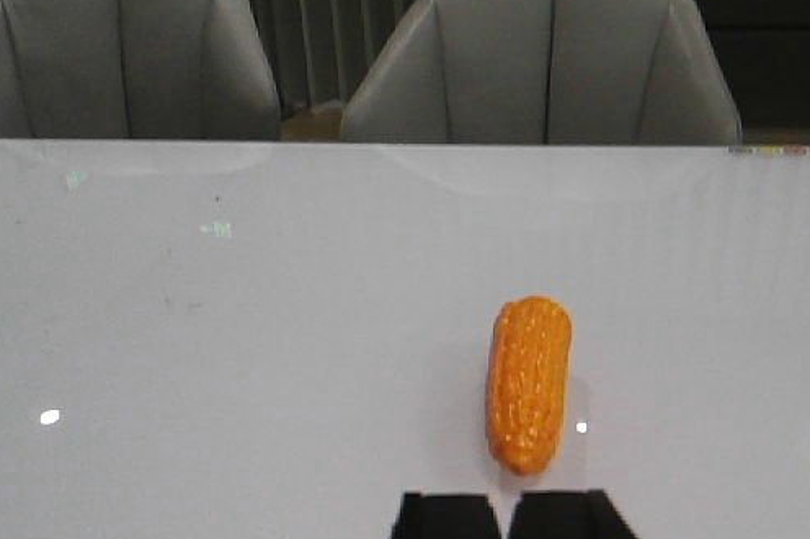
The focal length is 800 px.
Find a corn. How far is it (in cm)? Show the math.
Pixel: (533, 325)
Opposite edges: (489, 381), (564, 389)
Apparent size = √((564 − 489)² + (389 − 381)²) = 75 px
Actual size ≈ 3.8 cm
Depth = focal length × actual size ÷ apparent size = 800 × 3.8 ÷ 75 = 40.5 cm
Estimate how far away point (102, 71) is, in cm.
118.0
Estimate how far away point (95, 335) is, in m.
0.522
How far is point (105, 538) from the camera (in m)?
0.363
